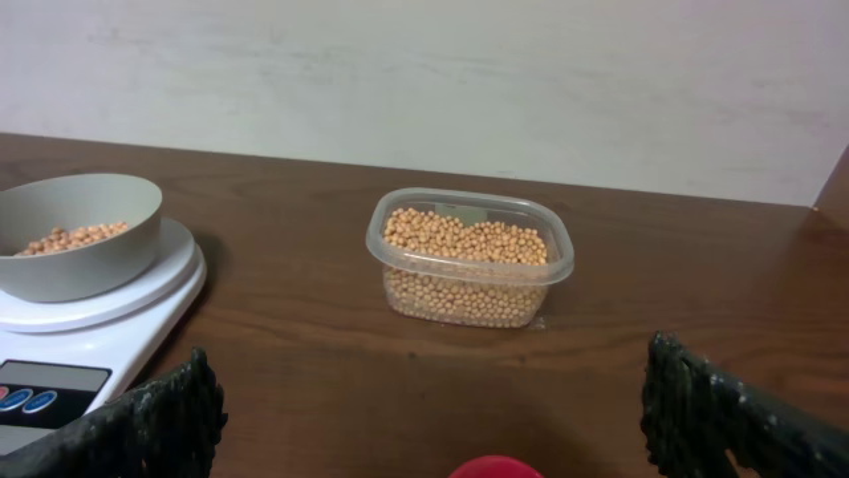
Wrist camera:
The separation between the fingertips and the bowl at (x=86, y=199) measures three hundred sixty-nine millimetres.
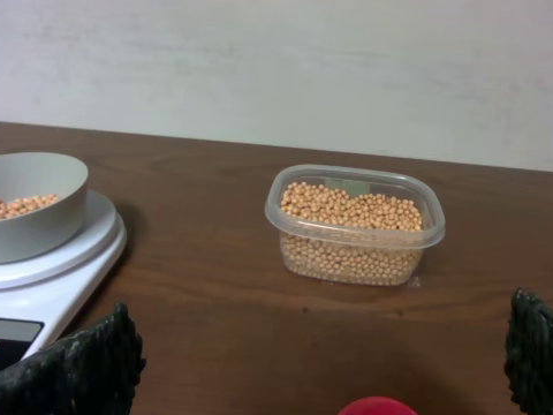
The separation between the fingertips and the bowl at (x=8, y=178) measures three hundred seventy-two millimetres.
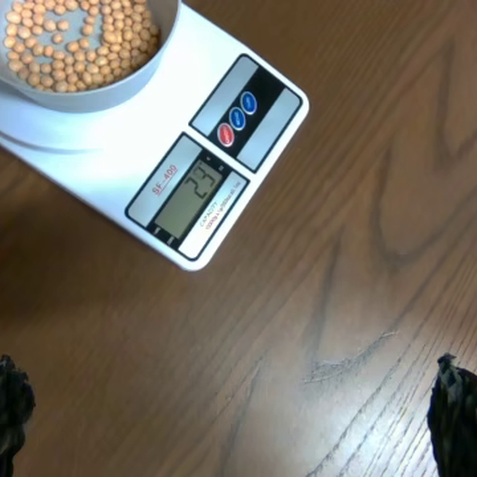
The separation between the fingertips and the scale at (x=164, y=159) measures two hundred six millimetres.
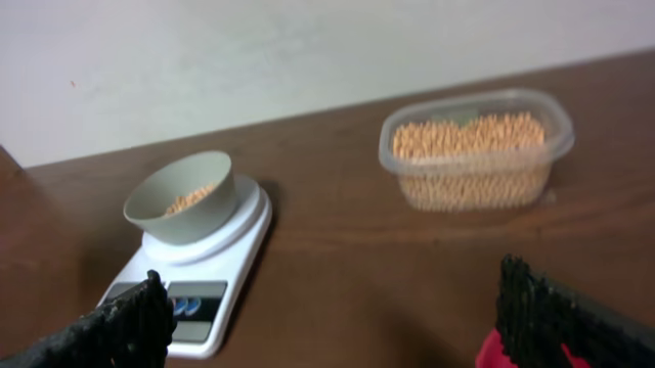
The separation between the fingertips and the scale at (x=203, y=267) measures two hundred sixty-four millimetres.
